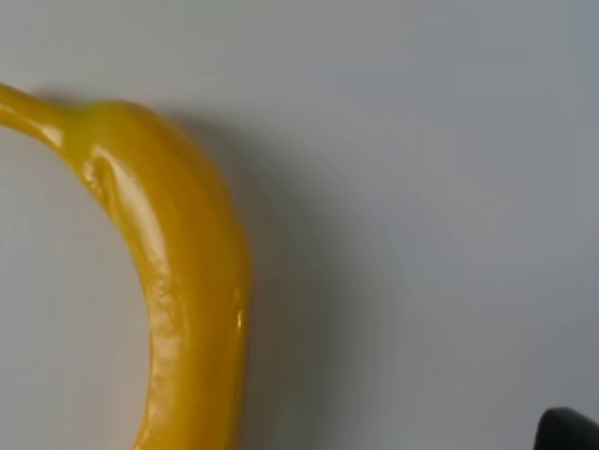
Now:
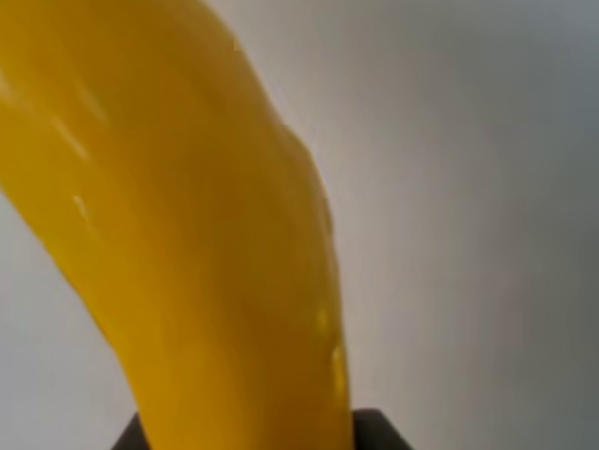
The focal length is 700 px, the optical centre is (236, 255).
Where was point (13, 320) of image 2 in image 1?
out of view
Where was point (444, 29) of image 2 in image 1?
[241, 137]
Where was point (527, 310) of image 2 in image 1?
[308, 297]
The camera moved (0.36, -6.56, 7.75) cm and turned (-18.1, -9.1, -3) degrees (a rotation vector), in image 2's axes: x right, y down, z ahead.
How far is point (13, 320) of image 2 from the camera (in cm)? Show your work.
Same point in image 1: out of view, so can't triangulate
Estimated depth ≈ 17.0 cm
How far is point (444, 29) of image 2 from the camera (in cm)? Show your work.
Same point in image 1: (241, 137)
Lens distortion: small
With the camera's turn undone = (241, 137) rotated by (18.1, 9.1, 3) degrees = (375, -113)
Shift in y = -113 - 29 = -142 px
Pixels from centre = -113 - 255 = -368 px
Depth = (focal length * move down - pixels from centre * move ahead) / shift = (700 * (-6.56) - (-368) * 7.75) / (-142) = (-4592 - (-2852)) / (-142) = -1740 / (-142) = 12.3 cm
